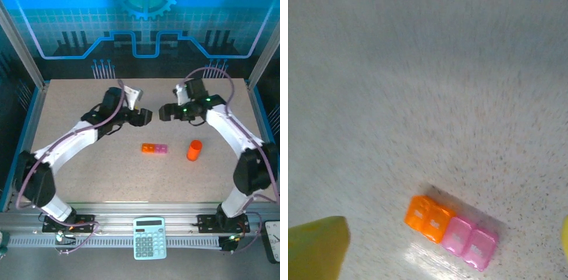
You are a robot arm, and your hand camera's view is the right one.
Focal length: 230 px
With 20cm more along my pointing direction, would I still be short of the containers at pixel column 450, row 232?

No.

